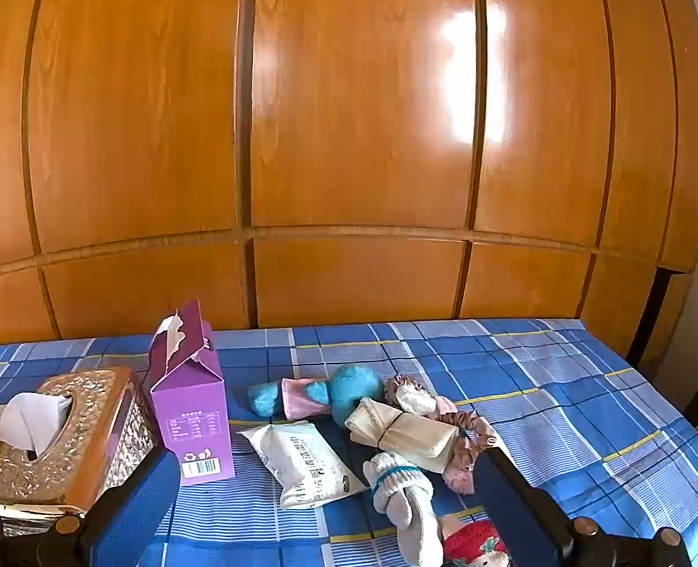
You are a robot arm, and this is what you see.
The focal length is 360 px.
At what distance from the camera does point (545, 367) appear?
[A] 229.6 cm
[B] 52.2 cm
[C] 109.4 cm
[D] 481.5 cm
[B]
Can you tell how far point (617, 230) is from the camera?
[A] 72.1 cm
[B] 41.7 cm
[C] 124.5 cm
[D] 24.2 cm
[A]
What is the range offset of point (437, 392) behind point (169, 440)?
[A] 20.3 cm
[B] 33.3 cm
[A]
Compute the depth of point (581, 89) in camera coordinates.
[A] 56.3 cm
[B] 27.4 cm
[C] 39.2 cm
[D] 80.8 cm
[A]
